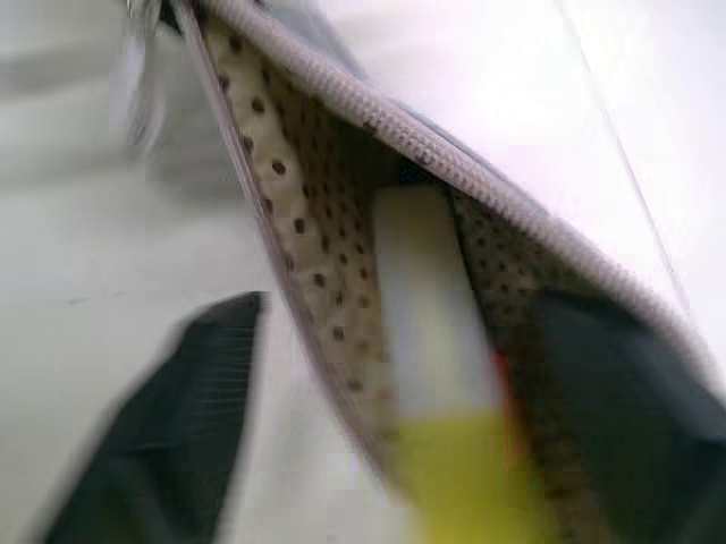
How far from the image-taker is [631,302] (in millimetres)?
76

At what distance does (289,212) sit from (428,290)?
44mm

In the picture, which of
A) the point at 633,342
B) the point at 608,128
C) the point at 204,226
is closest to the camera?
the point at 633,342

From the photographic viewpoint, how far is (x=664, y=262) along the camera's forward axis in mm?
246

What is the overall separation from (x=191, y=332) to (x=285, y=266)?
2.5 centimetres

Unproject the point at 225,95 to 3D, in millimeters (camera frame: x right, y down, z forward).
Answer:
(-26, -35, 88)

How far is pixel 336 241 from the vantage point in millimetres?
120

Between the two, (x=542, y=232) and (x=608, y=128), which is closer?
(x=542, y=232)

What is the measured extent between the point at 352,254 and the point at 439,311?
0.029 m

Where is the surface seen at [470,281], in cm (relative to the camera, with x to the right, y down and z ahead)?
(3.1, 0.3, 12.4)

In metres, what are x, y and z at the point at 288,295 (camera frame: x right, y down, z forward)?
(-0.015, 0.005, 0.096)

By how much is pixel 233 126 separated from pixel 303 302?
4.0cm

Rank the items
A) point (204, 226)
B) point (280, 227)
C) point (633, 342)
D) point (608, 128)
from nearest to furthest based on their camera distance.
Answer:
point (633, 342), point (280, 227), point (204, 226), point (608, 128)

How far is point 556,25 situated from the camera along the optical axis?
0.266m

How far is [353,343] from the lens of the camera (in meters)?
0.115

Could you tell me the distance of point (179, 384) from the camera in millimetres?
64

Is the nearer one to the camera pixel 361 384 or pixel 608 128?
pixel 361 384

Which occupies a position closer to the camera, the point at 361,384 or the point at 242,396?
the point at 242,396

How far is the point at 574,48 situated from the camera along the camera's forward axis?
10.54 inches

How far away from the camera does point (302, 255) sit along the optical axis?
10.2 centimetres

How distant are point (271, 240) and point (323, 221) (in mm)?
24

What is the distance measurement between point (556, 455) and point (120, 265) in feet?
0.457

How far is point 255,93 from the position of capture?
0.307 ft
